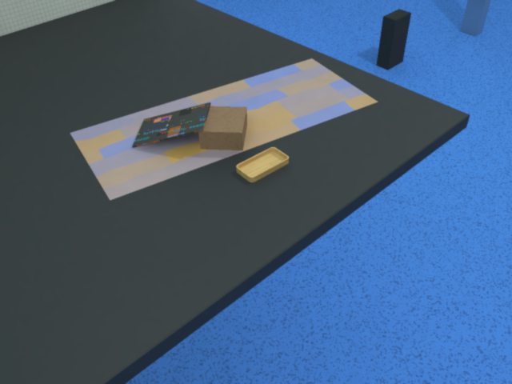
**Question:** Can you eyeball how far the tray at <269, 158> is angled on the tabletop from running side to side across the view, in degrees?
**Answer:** 40

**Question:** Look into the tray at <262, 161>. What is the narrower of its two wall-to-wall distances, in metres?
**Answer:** 0.038

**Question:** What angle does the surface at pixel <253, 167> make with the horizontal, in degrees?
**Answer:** 1

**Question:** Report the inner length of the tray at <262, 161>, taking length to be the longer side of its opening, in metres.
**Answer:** 0.078

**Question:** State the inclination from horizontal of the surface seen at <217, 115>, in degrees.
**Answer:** 0

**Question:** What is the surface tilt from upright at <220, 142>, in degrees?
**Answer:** 0

